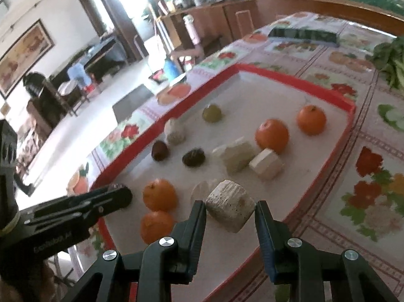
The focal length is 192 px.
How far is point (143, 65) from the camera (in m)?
2.72
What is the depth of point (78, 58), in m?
2.67
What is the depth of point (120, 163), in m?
0.23
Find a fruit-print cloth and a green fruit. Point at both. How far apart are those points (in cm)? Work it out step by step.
Fruit-print cloth: at (386, 192), depth: about 14.0 cm
Green fruit: at (212, 113), depth: about 24.3 cm
Difference across the image: about 19.8 cm
Depth difference = 24.3 - 14.0 = 10.3 cm
Total distance = sqrt(difference across the image^2 + depth difference^2) = sqrt(19.8^2 + 10.3^2) = 22.3 cm
